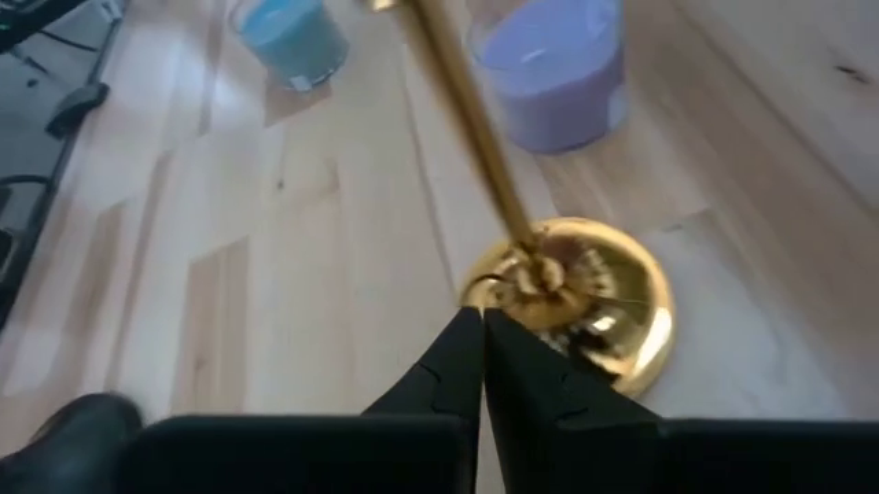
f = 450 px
what sideways move puts the gripper in line with the gold holder located at [572, 276]? No need to be exact.
Right by 1 inch

Distance from the jaw tips to the gold holder located at [572, 276] along the approach axis? No need to be exact.
About 1 inch

